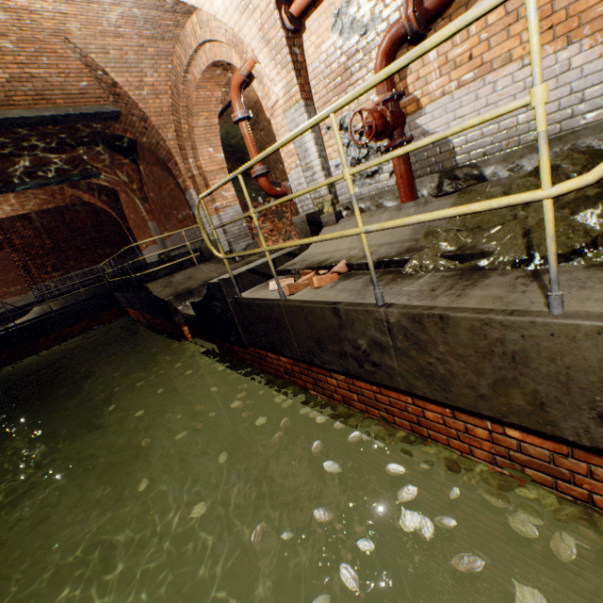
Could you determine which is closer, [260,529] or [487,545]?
[260,529]

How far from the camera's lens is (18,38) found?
4902 mm

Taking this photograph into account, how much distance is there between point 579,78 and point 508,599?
4397 millimetres

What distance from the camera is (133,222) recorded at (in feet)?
49.8

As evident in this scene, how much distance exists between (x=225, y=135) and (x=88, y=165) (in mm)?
5202

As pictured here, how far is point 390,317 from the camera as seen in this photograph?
2.08 m

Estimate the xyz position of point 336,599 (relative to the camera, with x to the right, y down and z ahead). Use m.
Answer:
(0.53, 4.45, 4.50)

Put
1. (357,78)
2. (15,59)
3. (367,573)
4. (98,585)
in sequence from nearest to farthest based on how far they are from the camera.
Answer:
(357,78), (367,573), (15,59), (98,585)

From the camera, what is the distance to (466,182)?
3381 mm

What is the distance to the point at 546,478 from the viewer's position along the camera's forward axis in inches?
70.5

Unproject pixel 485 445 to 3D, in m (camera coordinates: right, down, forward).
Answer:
(1.23, 0.96, 2.02)

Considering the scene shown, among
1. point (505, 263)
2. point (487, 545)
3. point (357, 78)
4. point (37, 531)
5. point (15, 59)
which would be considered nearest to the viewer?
point (505, 263)

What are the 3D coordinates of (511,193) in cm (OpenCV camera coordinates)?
(192, -99, 276)

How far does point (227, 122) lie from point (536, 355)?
40.4 ft

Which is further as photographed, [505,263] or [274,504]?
[274,504]

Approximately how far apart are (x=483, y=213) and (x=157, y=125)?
7.84 meters

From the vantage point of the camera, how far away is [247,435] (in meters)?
7.61

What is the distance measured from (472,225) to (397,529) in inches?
134

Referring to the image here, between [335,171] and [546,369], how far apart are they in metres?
4.11

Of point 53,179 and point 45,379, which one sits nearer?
point 53,179

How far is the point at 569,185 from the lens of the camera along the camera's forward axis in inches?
46.7

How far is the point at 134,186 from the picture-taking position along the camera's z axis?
38.2 ft

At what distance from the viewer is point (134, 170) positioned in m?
11.3
